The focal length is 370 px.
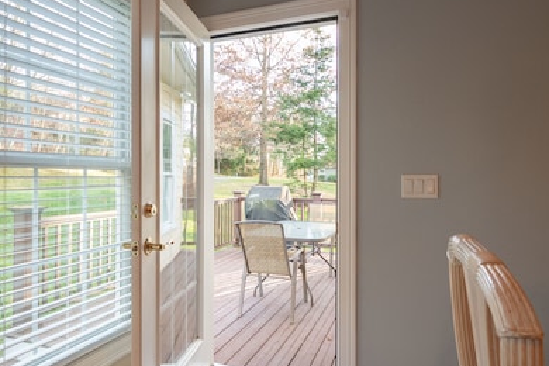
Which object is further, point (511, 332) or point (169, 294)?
point (169, 294)

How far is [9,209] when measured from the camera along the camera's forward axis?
126 cm

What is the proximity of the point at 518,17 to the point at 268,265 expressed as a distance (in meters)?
2.32

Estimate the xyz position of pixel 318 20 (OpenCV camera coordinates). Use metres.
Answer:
(0.23, -0.86, 1.96)

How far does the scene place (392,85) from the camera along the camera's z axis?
5.80ft

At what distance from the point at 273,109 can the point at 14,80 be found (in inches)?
214

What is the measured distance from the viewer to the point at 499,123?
5.32 ft

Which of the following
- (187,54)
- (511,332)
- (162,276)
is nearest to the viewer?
(511,332)

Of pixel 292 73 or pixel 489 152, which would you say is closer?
pixel 489 152

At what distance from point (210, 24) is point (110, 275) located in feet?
4.77

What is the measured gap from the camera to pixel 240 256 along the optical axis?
17.3ft

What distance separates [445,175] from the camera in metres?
1.70

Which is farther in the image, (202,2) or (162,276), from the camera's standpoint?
(202,2)

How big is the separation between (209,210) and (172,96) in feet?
2.38

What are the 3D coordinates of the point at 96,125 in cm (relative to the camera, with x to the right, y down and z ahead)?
(-78, -25, 159)

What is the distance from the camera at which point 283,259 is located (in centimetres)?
301

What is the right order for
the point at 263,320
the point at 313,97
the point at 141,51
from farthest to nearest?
1. the point at 313,97
2. the point at 263,320
3. the point at 141,51

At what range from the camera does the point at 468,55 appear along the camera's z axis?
165cm

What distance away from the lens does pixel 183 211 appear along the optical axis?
74.0 inches

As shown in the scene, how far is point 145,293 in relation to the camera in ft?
4.39

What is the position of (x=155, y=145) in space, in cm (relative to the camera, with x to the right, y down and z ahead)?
(-47, -15, 143)

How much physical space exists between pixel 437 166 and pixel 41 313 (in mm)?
1752

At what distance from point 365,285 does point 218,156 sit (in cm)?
527
